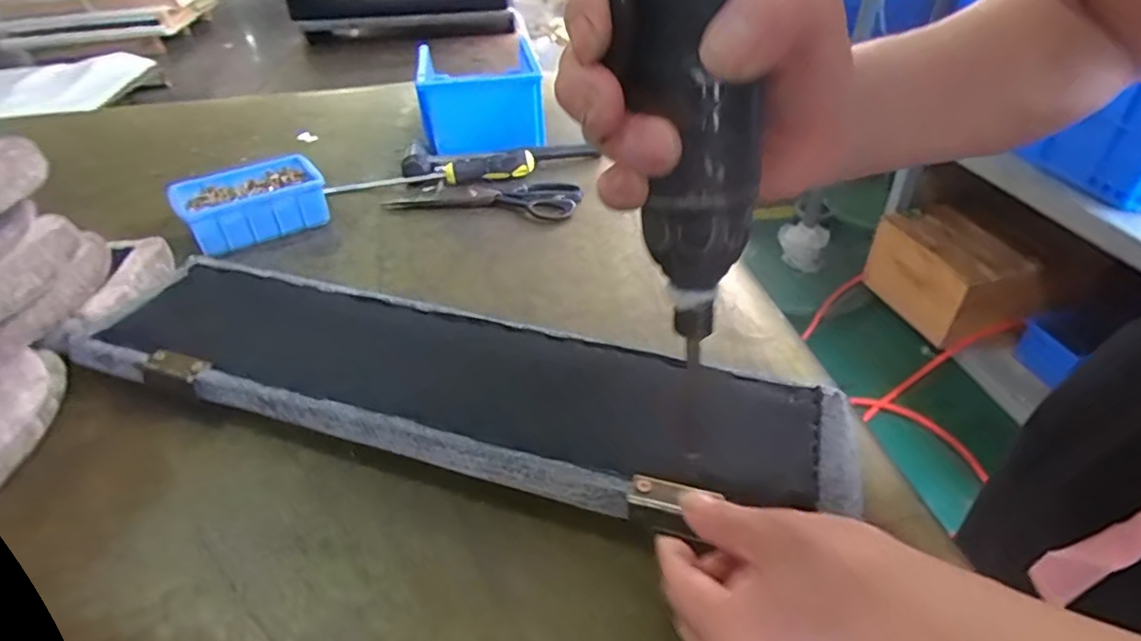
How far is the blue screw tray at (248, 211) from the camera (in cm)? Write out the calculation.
Edges: (174, 213), (323, 176)
Physical size parallel to the image plane ≈ 16.2 cm
Size in the image = √((323 − 174)² + (213 − 176)²) = 154 px
Focal length ≈ 600 px
Depth = focal length × physical size ÷ size in the image = 600 × 16.2 ÷ 154 = 63.1 cm
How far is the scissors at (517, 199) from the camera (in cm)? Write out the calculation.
Edges: (382, 203), (580, 203)
Physical size parallel to the image plane ≈ 22.7 cm
Size in the image = 580 − 382 = 198 px
Depth = focal length × physical size ÷ size in the image = 600 × 22.7 ÷ 198 = 68.8 cm
